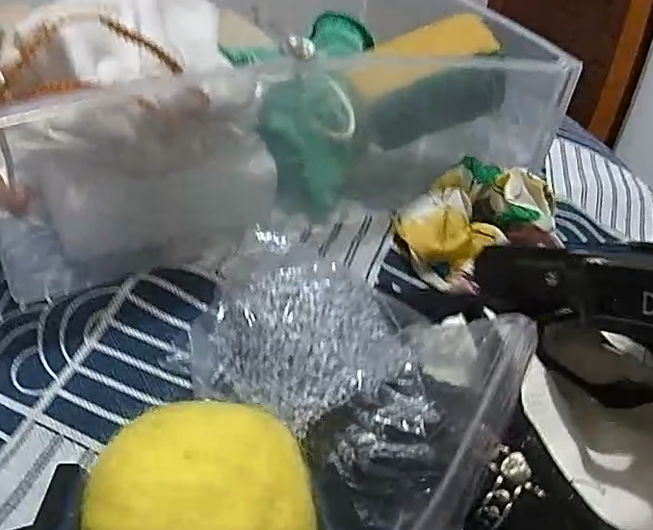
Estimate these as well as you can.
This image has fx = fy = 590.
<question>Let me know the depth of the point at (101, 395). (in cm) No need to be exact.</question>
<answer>16 centimetres, roughly.</answer>
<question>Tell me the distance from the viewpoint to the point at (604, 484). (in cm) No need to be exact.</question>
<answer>Around 17 centimetres.</answer>
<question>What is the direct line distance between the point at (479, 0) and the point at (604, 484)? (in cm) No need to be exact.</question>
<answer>Approximately 242 centimetres.</answer>
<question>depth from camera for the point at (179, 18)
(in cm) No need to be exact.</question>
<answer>Close to 21 centimetres.</answer>
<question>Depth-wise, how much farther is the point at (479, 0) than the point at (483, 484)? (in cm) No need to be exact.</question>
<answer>208 centimetres.</answer>
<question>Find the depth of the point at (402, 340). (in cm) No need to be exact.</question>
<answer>Maybe 15 centimetres.</answer>
